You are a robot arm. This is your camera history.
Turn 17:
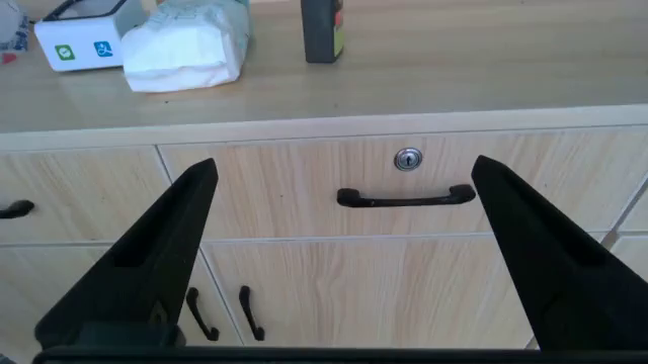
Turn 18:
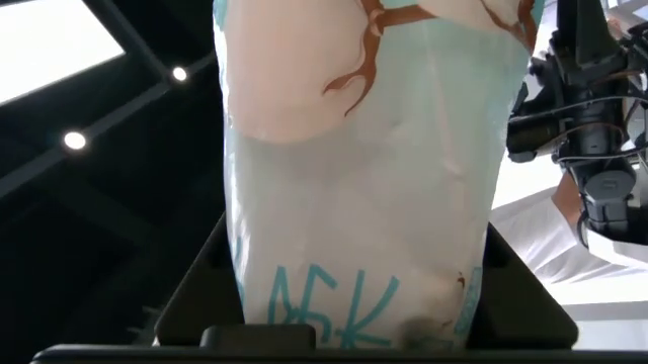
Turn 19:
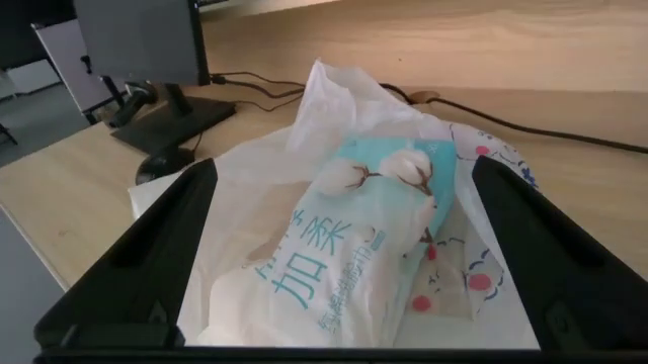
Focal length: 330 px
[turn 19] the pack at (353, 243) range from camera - 185 mm.
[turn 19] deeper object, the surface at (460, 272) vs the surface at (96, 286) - The surface at (460, 272).
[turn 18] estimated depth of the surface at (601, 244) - 517 mm.
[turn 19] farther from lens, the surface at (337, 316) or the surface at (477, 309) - The surface at (477, 309).
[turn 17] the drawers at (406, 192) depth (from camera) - 338 mm.
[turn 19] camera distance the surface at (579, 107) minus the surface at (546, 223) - 290 mm.
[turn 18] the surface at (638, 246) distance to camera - 492 mm.
